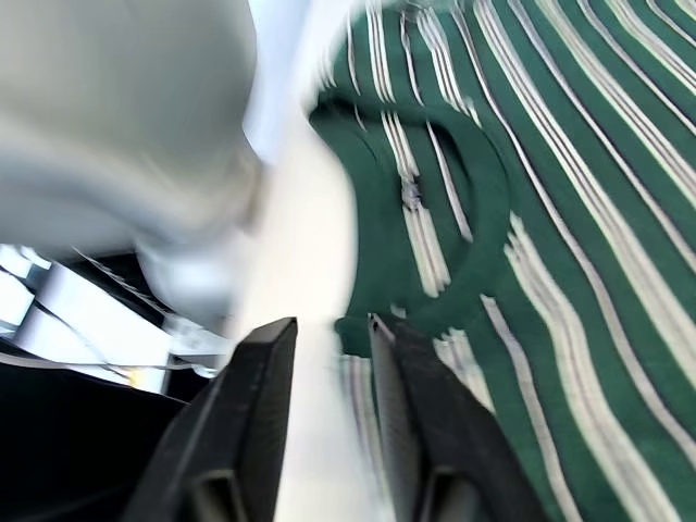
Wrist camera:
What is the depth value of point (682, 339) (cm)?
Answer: 15
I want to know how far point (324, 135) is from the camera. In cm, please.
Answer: 25
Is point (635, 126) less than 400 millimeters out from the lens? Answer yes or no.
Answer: Yes
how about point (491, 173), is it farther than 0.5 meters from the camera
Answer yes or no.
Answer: No
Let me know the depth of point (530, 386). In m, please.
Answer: 0.15
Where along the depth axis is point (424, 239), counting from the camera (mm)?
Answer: 190
